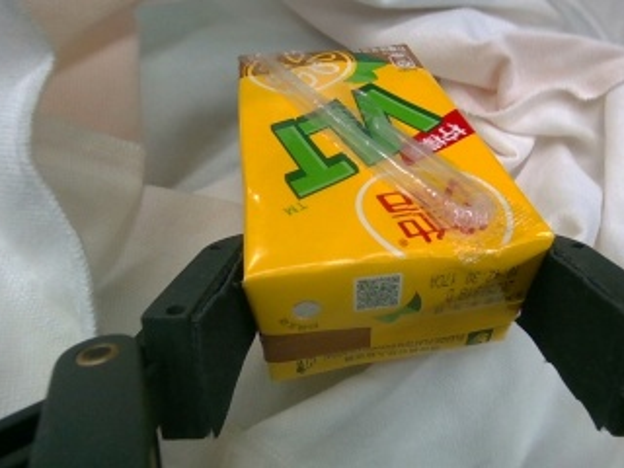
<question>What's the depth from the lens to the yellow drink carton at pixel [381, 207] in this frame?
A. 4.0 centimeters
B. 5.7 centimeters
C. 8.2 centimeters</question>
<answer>C.</answer>
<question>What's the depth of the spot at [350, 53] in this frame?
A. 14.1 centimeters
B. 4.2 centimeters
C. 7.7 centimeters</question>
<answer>A.</answer>
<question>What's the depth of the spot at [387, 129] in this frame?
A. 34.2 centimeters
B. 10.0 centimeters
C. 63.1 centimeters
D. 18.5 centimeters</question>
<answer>B.</answer>
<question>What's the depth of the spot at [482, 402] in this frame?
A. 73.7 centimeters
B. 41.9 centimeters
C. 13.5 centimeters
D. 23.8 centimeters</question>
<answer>C.</answer>
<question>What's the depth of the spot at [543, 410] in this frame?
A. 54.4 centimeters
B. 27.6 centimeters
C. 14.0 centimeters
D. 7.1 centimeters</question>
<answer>C.</answer>
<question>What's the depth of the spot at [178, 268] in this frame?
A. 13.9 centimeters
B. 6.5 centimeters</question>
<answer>A.</answer>
